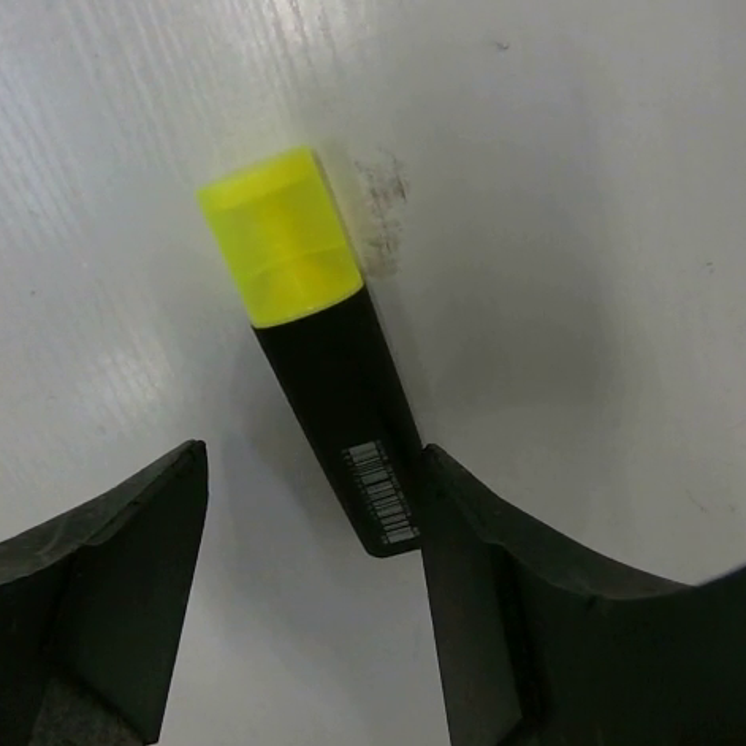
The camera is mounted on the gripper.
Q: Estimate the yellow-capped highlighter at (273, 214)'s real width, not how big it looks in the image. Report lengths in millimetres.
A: 26 millimetres
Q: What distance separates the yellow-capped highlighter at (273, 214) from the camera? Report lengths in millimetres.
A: 126 millimetres
